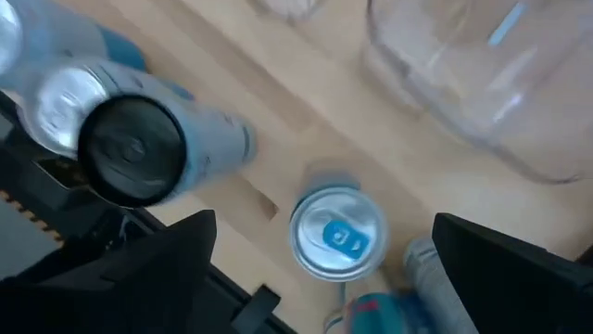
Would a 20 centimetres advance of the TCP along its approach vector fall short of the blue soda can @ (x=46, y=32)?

nope

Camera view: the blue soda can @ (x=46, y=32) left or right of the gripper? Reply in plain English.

Left.

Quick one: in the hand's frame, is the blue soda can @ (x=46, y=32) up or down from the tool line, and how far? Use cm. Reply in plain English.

Estimate: 7.0 centimetres up.

